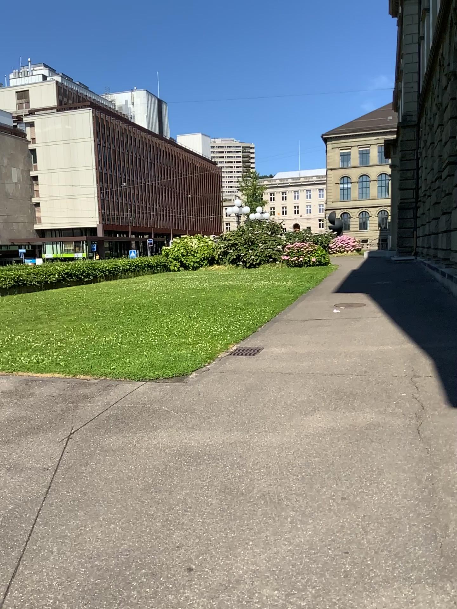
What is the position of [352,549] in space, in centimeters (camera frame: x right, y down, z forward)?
(58, 118, 236)

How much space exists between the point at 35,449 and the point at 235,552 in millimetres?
1898

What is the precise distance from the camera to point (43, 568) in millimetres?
2332

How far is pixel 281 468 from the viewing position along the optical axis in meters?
3.26

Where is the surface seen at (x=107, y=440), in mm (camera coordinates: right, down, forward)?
(-922, 1090, 3873)

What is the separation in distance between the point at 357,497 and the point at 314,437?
924 mm

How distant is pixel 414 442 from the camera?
3.53 meters

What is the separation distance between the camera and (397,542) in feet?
7.86

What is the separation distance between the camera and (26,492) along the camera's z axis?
3.10 metres

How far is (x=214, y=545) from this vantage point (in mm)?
2439

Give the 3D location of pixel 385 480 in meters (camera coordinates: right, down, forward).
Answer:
(0.94, 1.09, 3.02)

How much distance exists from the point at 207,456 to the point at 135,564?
3.90ft

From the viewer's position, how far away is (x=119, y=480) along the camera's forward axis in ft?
10.5

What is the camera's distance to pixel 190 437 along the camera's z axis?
3879 millimetres

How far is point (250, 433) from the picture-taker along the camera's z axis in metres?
3.92
